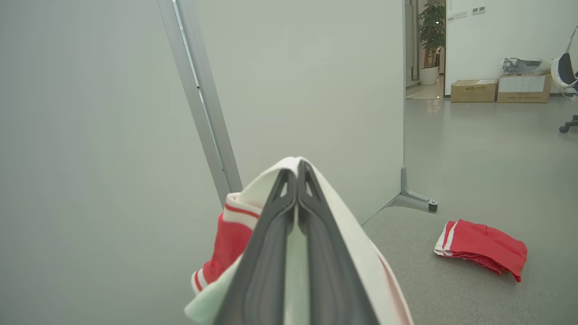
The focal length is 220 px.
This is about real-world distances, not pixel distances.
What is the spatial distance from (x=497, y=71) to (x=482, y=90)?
280 mm

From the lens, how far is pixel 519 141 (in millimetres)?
1933

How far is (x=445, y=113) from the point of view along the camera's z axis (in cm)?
293.3

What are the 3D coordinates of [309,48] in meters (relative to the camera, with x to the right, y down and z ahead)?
(0.057, -0.295, 0.604)

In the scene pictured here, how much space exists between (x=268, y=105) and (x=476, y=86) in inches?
143.02

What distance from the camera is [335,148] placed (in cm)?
75.7

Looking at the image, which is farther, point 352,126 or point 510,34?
point 510,34

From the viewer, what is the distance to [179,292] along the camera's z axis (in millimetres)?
541

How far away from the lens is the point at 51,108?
32.6cm

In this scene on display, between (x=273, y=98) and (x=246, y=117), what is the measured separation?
9.0cm

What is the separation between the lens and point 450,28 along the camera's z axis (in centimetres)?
306.9

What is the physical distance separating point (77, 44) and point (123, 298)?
502mm

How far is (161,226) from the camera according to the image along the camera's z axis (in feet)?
1.59

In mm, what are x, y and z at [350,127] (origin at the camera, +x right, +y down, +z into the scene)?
(218, -104, 779)

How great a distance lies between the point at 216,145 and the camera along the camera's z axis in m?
0.52

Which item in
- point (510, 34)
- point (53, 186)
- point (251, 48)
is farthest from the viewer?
point (510, 34)

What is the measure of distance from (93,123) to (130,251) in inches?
10.67

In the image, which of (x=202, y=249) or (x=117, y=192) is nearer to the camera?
(x=117, y=192)

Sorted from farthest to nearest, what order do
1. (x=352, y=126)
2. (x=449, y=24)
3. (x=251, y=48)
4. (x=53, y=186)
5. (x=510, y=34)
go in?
(x=449, y=24)
(x=510, y=34)
(x=352, y=126)
(x=251, y=48)
(x=53, y=186)

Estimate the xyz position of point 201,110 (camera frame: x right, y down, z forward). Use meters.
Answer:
(-0.187, -0.100, 0.479)

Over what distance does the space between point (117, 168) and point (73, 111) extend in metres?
0.12

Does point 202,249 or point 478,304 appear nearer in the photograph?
point 478,304

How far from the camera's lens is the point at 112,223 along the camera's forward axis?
1.391ft
